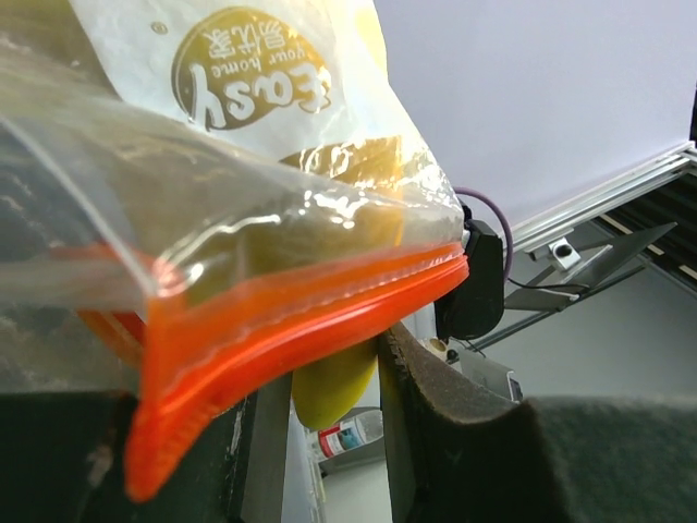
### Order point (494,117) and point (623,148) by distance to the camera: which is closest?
point (494,117)

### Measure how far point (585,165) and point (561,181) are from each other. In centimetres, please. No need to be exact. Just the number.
5

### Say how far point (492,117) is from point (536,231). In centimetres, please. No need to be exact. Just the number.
24

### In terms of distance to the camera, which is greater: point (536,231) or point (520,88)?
point (536,231)

